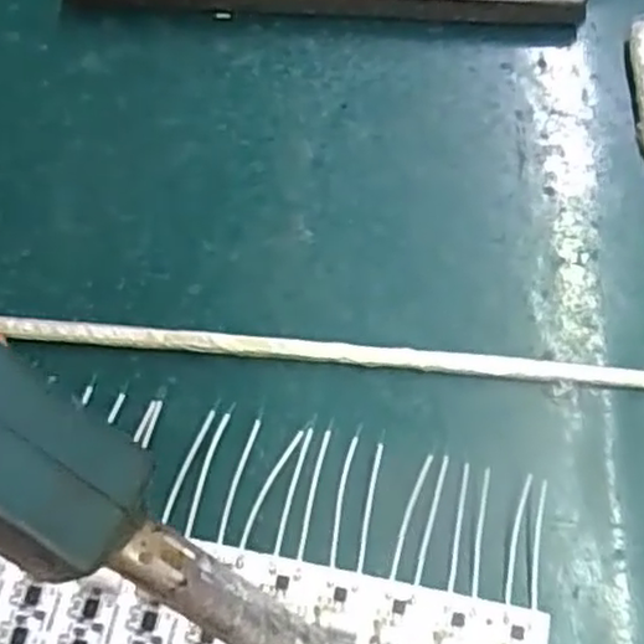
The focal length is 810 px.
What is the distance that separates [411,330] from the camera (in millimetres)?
271

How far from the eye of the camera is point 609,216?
0.276 metres

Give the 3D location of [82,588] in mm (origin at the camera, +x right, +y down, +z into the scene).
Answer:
(-70, 78, 264)

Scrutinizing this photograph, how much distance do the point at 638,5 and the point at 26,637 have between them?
0.296m

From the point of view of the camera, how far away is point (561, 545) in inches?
9.92

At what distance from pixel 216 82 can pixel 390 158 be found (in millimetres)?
73

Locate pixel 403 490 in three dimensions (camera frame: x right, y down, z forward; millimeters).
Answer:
(26, 52, 261)

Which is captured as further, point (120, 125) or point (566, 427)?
point (120, 125)

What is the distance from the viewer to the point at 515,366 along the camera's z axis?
0.864 feet

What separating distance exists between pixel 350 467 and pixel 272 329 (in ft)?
0.170

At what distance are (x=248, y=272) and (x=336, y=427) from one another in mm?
62

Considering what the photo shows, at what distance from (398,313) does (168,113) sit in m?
0.117

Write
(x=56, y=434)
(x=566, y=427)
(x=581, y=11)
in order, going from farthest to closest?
(x=581, y=11)
(x=566, y=427)
(x=56, y=434)

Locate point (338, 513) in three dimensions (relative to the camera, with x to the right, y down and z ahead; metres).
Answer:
(0.006, 0.058, 0.262)

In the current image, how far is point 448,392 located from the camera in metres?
0.268

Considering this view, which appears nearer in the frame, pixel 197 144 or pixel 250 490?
pixel 250 490

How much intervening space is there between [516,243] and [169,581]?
157 millimetres

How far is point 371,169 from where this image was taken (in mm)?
290

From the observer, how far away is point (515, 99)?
28.8cm

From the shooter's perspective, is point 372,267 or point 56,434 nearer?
point 56,434

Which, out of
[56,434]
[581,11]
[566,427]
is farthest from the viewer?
[581,11]

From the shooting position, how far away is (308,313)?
0.277 metres

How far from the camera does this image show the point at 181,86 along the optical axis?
0.308 m
